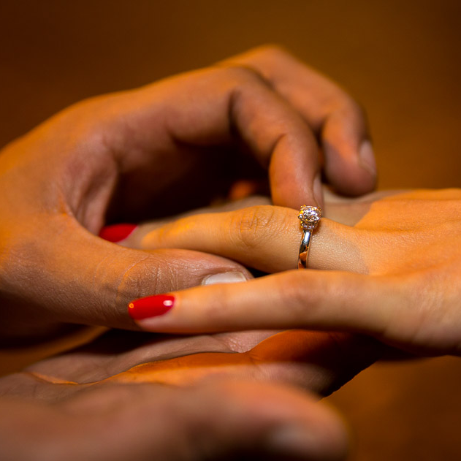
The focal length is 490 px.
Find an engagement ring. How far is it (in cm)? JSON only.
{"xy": [307, 231], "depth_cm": 11.9}
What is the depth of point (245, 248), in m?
0.123
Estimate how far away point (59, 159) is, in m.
0.139
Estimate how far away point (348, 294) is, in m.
0.099
